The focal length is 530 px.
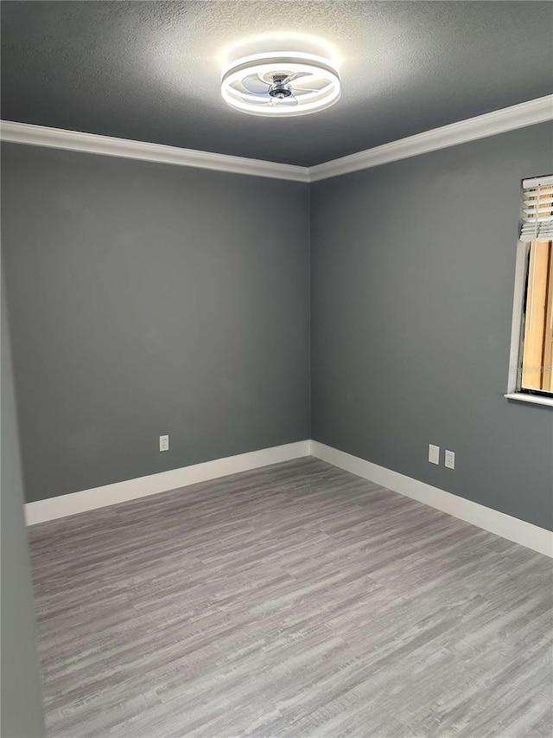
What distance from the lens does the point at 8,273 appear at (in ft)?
10.5

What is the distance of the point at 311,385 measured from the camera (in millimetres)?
4586

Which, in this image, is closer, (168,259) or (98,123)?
(98,123)

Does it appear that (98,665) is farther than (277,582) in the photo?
No

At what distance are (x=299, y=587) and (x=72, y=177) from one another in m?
2.77

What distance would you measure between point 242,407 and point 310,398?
0.68m

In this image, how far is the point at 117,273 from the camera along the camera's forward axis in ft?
11.7

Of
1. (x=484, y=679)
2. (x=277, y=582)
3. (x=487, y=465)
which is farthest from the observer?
(x=487, y=465)

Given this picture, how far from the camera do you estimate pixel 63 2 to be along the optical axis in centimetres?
167

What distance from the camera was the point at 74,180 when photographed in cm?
334

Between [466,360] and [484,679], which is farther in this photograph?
[466,360]

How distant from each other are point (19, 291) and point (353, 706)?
2820mm

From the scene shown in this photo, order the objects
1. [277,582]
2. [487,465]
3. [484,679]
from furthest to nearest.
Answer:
1. [487,465]
2. [277,582]
3. [484,679]

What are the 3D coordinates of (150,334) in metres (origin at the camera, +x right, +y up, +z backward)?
(-0.88, 0.24, -3.73)

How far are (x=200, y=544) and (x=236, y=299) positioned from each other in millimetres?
1844

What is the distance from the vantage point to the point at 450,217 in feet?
10.7

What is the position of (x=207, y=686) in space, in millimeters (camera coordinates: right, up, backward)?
(-262, -1210, -2027)

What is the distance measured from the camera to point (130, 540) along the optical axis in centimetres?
318

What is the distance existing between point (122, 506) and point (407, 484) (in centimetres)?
199

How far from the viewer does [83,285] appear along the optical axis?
135 inches

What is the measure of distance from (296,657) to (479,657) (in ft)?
2.44

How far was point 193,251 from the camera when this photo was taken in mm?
3846

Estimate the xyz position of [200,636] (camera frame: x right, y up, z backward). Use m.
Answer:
(-0.33, -1.16, -2.32)
